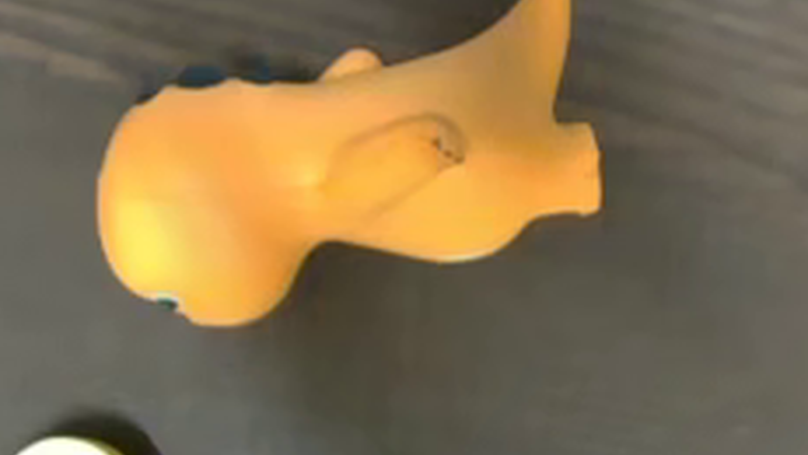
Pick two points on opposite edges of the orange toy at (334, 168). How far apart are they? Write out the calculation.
True size ~ 13.0 cm
Edge pixels: (108, 247), (554, 92)
Apparent size = sqrt((554 - 108)**2 + (247 - 92)**2) = 472 px
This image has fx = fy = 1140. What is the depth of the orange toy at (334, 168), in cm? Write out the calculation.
Distance from the camera = focal length * true size / apparent size = 1140 * 13.0 / 472 = 31.4 cm
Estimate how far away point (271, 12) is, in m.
0.375
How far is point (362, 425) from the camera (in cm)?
34.8
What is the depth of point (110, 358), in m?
0.345
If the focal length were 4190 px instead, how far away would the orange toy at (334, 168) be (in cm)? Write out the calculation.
Distance from the camera = focal length * true size / apparent size = 4190 * 13.0 / 472 = 115.4 cm
